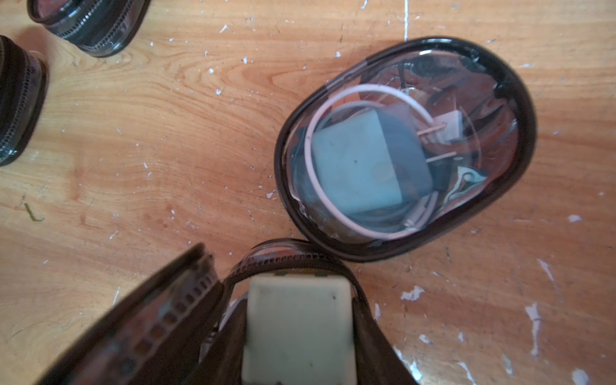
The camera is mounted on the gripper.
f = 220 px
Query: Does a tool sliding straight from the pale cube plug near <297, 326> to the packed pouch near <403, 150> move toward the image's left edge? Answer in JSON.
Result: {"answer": "no"}
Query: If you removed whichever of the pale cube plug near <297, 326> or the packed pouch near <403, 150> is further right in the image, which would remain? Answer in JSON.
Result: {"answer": "the pale cube plug"}
